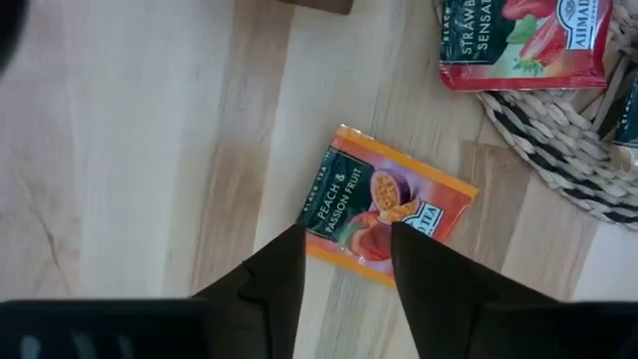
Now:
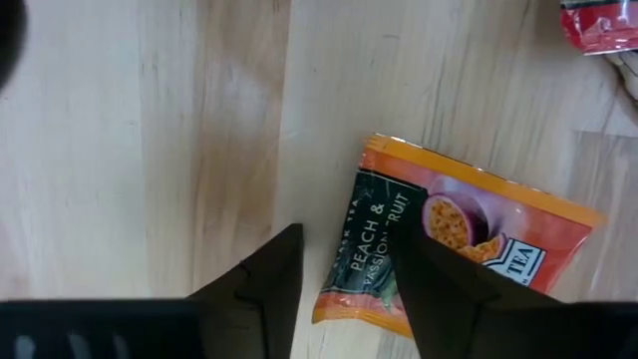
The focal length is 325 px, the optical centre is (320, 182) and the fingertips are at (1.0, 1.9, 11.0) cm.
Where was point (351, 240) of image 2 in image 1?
[319, 195]
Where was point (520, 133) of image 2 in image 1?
[428, 137]
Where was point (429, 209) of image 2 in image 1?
[374, 180]
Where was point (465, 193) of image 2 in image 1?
[396, 170]
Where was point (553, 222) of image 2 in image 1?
[449, 192]
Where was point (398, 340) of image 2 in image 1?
[346, 276]
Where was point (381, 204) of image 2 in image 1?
[343, 175]
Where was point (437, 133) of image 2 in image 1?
[376, 132]
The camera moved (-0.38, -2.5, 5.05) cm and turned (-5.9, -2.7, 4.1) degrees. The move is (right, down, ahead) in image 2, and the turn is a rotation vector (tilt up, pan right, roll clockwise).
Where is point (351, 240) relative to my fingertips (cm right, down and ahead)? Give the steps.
In image 1: (319, 195)
Lens distortion: small
Corrected for the turn = (319, 195) rotated by (5.9, 2.7, -4.1) degrees = (334, 161)
Disparity in y = 161 − 240 = -79 px
Pixels from centre = 161 − 182 = -21 px
Depth = (focal length × move down − pixels from centre × move ahead) ÷ disparity = (325 × (-2.5) − (-21) × 5.05) ÷ (-79) = (-812.5 − (-106.05)) ÷ (-79) = -706.45 ÷ (-79) = 8.9 cm
Right of the camera = (x − centre x) × depth ÷ focal length = (351 − 320) × 8.9 ÷ 325 = 0.8 cm
Down from the camera = (y − centre y) × depth ÷ focal length = (240 − 182) × 8.9 ÷ 325 = 1.6 cm
Offset = (right, down, depth) − fingertips = (0.8, 1.6, 8.9) − (1.0, 1.9, 11.0) = (-0.2, -0.3, -2.1) cm
Between the fingers? yes
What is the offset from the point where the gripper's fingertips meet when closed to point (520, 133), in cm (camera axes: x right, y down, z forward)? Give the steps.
In image 1: (428, 137)
Lens distortion: small
Corrected for the turn = (428, 137) rotated by (5.9, 2.7, -4.1) degrees = (443, 93)
Disparity in x = 443 − 520 = -77 px
Pixels from centre = 443 − 320 = 123 px
Depth = (focal length × move right − pixels from centre × move ahead) ÷ disparity = (325 × (-0.38) − 123 × 5.05) ÷ (-77) = (-123.5 − 621.15) ÷ (-77) = -744.65 ÷ (-77) = 9.7 cm
Right of the camera = (x − centre x) × depth ÷ focal length = (520 − 320) × 9.7 ÷ 325 = 6.0 cm
Down from the camera = (y − centre y) × depth ÷ focal length = (133 − 182) × 9.7 ÷ 325 = -1.5 cm
Offset = (right, down, depth) − fingertips = (6.0, -1.5, 9.7) − (1.0, 1.9, 11.0) = (5.0, -3.4, -1.3) cm
Between the fingers? no
